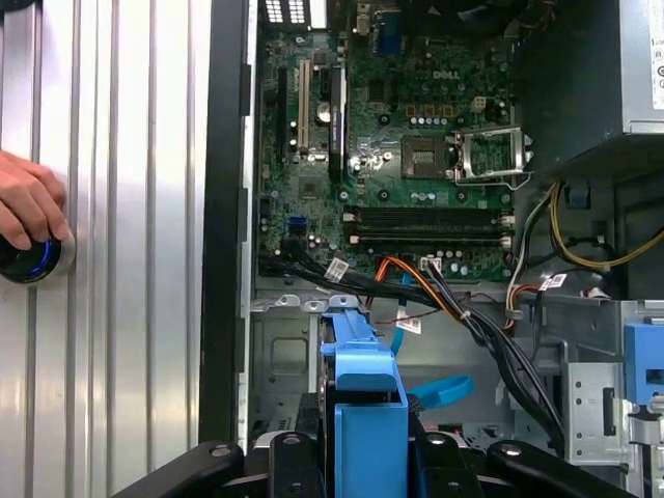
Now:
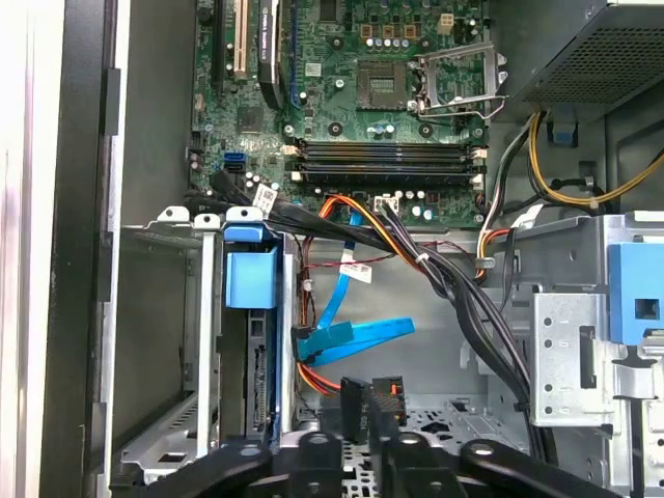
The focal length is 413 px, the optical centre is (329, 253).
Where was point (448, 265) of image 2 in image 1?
[487, 321]
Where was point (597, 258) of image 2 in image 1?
[615, 334]
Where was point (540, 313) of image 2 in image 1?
[572, 378]
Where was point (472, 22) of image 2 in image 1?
[501, 103]
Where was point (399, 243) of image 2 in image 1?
[446, 301]
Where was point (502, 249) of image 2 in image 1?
[529, 303]
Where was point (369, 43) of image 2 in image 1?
[413, 121]
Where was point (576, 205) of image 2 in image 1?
[592, 268]
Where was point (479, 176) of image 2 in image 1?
[508, 238]
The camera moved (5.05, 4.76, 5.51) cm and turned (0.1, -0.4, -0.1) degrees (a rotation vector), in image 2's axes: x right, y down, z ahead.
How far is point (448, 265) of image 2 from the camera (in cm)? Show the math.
Match in image 1: (487, 321)
Lens distortion: small
Corrected for the turn = (487, 321) rotated by (-0.1, 0.4, 0.1) degrees = (490, 322)
Shift in y = 322 - 265 = 57 px
Pixels from centre = 322 - 253 = 69 px
Depth = (focal length · move down - pixels from centre · move ahead) / shift = (413 · 4.76 - 69 · 5.51) / 57 = (1965.88 - 380.19) / 57 = 1585.69 / 57 = 27.8 cm
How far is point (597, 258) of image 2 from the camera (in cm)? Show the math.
Match in image 1: (615, 334)
Lens distortion: small
Corrected for the turn = (615, 334) rotated by (-0.1, 0.4, 0.1) degrees = (619, 336)
Shift in y = 336 - 258 = 78 px
Pixels from centre = 336 - 253 = 83 px
Depth = (focal length · move down - pixels from centre · move ahead) / shift = (413 · 4.76 - 83 · 5.51) / 78 = (1965.88 - 457.33) / 78 = 1508.55 / 78 = 19.3 cm
